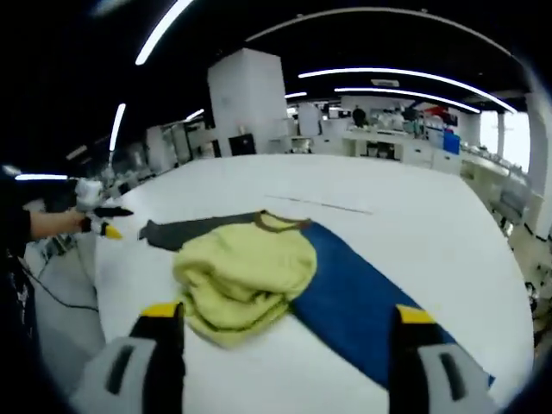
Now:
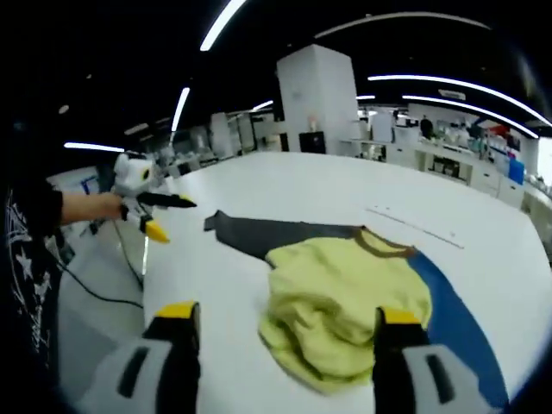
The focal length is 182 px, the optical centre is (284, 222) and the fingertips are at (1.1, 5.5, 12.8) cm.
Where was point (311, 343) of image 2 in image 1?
[203, 302]
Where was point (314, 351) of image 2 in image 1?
[206, 309]
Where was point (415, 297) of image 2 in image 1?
[300, 258]
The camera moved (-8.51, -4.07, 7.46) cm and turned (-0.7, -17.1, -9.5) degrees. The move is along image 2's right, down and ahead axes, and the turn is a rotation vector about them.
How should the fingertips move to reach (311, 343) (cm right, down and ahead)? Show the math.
Match in image 1: (203, 302)
Lens distortion: too large to triangulate
Estimated depth ≈ 16.1 cm
Right of the camera ≈ 2.9 cm
Down from the camera ≈ 12.9 cm
Offset = (right, down, depth) - fingertips = (2.9, 12.9, 16.1) - (1.1, 5.5, 12.8) = (1.8, 7.4, 3.3) cm
Would the fingertips close on that exact spot? no
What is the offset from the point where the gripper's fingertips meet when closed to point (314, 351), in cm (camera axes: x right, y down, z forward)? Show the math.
Match in image 1: (206, 309)
Lens distortion: too large to triangulate
Estimated depth ≈ 15.6 cm
Right of the camera ≈ 3.2 cm
Down from the camera ≈ 13.7 cm
Offset = (right, down, depth) - fingertips = (3.2, 13.7, 15.6) - (1.1, 5.5, 12.8) = (2.1, 8.2, 2.8) cm
Would the fingertips close on that exact spot? no
